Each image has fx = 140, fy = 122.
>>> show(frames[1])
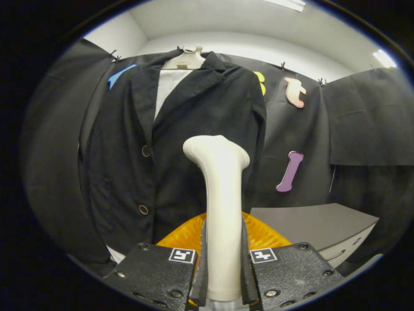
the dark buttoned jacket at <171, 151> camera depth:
240 mm
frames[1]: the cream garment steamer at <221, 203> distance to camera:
109 mm
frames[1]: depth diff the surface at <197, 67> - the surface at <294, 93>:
-434 mm
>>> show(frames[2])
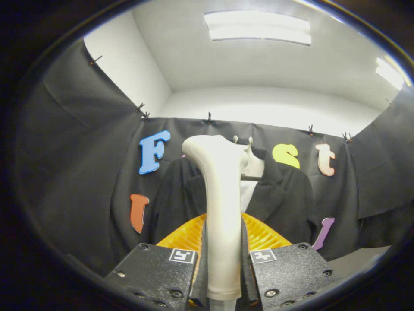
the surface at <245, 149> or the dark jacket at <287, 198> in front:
the dark jacket at <287, 198>
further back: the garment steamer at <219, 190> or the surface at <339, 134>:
the surface at <339, 134>
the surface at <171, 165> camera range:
385 mm
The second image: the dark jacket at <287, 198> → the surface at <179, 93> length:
2377 mm
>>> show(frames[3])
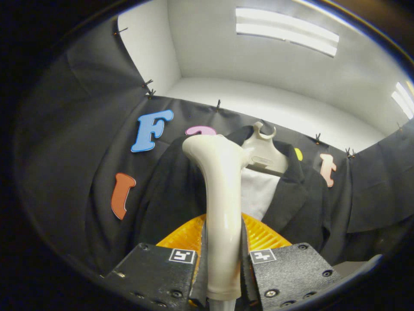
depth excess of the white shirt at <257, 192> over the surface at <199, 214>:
31 mm
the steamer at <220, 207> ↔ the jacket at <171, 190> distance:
132 mm
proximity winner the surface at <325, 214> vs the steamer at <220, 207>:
the steamer at <220, 207>
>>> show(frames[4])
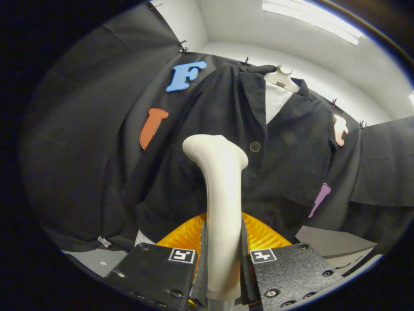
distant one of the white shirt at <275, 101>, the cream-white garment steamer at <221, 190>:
the white shirt
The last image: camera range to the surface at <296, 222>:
223 mm
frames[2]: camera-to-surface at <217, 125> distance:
994 mm
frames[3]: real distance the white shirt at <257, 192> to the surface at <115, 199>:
752 mm
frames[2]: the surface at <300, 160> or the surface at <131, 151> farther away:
the surface at <131, 151>
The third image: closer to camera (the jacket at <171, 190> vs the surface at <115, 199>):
the jacket at <171, 190>
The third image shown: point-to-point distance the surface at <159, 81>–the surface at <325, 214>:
2175 mm
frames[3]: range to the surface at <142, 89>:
899 mm
